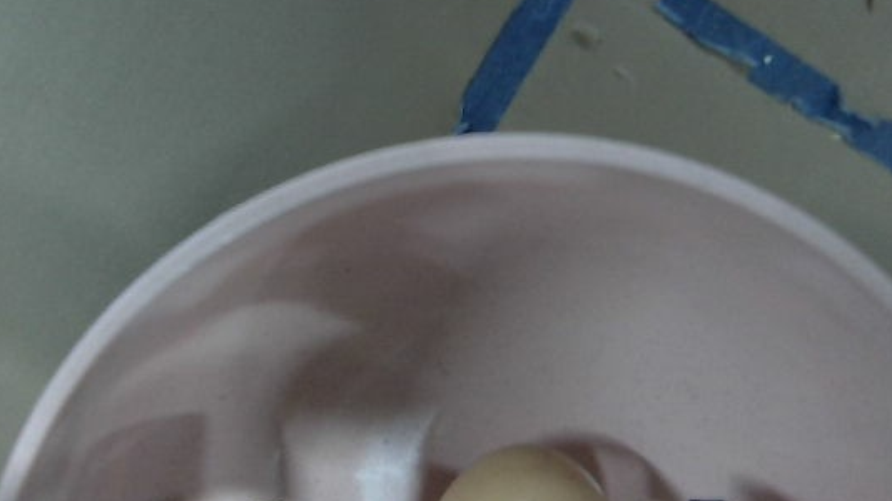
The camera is 16.8 centimetres above the table.
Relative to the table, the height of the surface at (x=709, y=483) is 1.6 centimetres.
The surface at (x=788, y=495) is 3.2 centimetres above the table.
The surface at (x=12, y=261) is 0.0 centimetres above the table.
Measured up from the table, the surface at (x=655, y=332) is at 1.9 centimetres.
